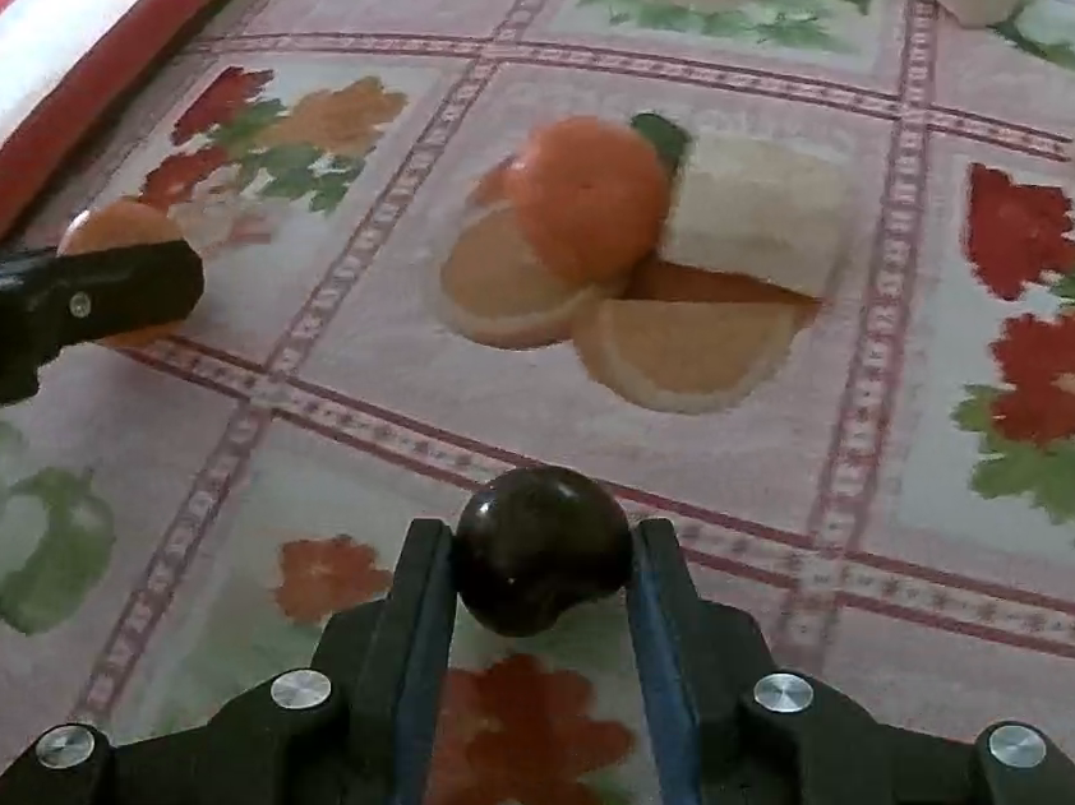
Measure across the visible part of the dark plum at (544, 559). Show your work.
Actual size ≈ 2.3 cm
Edges: (498, 475), (571, 609)
Size in pixels = √((571 - 498)² + (609 - 475)²) = 153 px
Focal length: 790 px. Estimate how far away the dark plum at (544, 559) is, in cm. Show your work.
Depth = focal length × actual size / size in pixels = 790 × 2.3 / 153 = 11.9 cm
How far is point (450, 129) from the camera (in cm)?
20.8
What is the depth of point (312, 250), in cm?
19.3
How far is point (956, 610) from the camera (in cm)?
11.5
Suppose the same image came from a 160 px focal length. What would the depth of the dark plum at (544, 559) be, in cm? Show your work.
Depth = focal length × actual size / size in pixels = 160 × 2.3 / 153 = 2.4 cm
